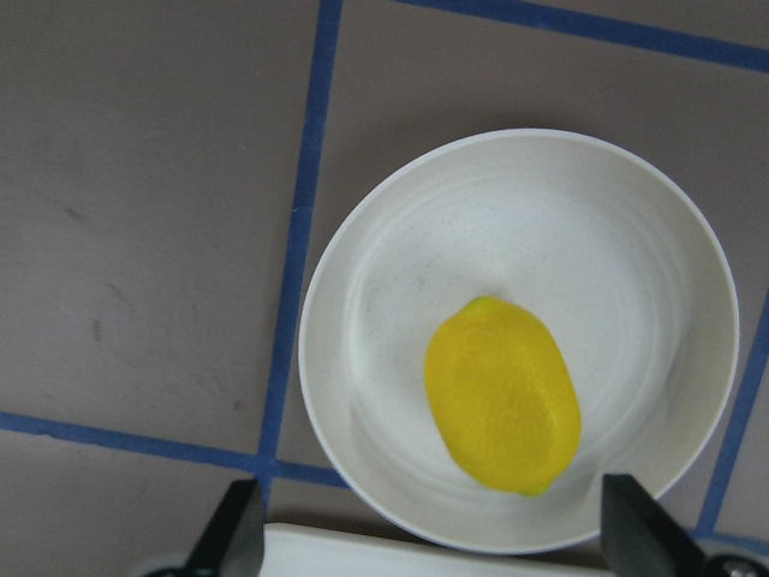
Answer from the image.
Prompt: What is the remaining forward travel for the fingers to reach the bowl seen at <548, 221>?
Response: 11.2 cm

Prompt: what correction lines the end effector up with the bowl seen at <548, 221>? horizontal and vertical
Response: right: 6.4 cm and up: 7.7 cm

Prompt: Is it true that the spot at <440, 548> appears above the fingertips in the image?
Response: no

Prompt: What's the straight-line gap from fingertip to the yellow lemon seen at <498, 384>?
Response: 7.1 cm

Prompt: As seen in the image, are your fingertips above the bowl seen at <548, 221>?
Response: no

